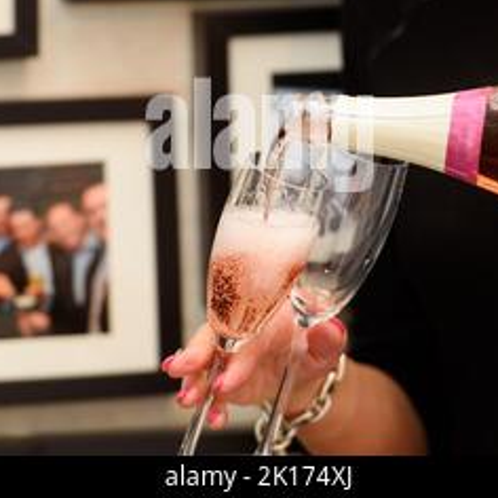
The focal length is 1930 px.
### Which is the more faraway one, the champagne flute located at (256, 260) or the silver bracelet? Reply in plain English.
The silver bracelet is farther.

